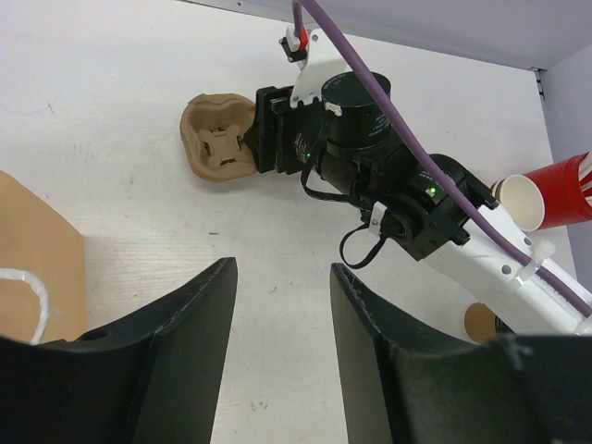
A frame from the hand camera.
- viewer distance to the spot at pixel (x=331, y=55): 34.3 centimetres
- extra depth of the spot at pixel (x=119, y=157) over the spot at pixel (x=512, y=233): 17.6 centimetres
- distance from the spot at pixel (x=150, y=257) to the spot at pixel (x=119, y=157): 13.6 centimetres
